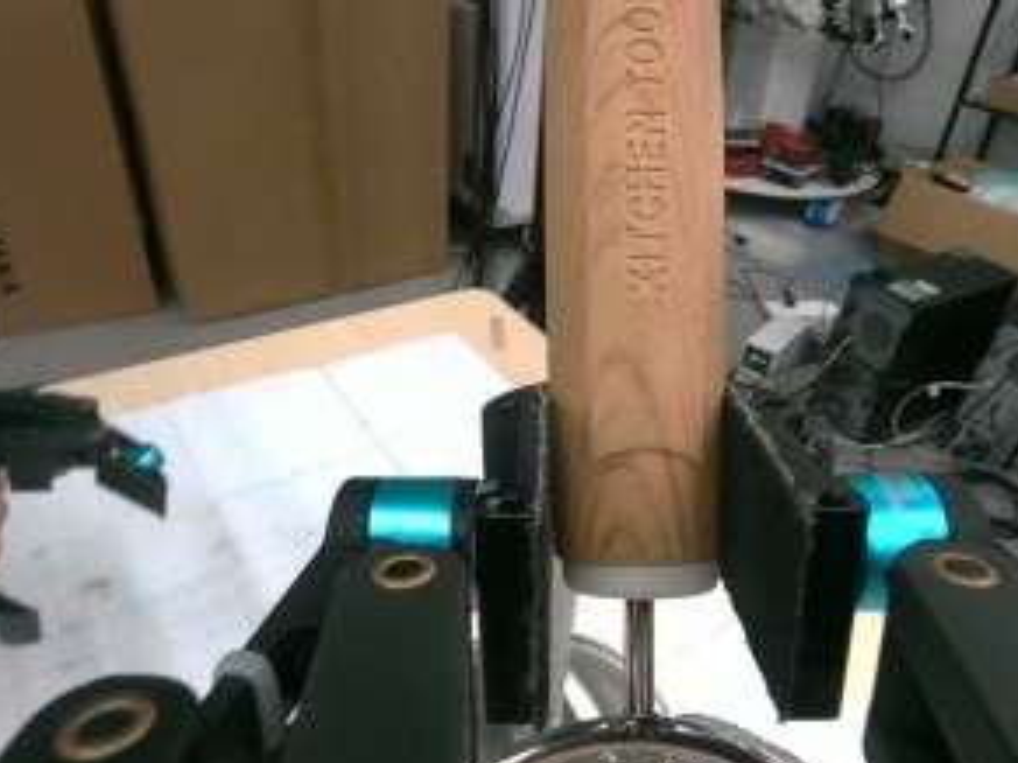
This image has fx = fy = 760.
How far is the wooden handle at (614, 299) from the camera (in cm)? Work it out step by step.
Physical size ≈ 2.1 cm
Endpoints: (550, 299), (722, 299)
Size in the image = 722 − 550 = 172 px
Depth = focal length × physical size / size in the image = 760 × 2.1 / 172 = 9.3 cm
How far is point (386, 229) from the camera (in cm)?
210.8
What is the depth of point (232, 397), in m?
0.62
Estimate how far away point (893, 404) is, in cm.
170.3
